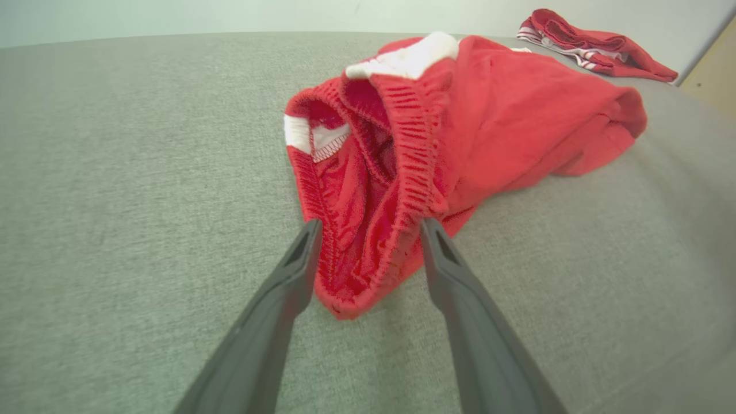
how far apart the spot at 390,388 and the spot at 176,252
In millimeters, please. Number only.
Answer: 112
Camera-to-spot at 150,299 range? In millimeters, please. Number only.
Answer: 115
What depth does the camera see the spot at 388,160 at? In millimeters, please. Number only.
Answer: 140
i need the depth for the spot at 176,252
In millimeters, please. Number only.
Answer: 127
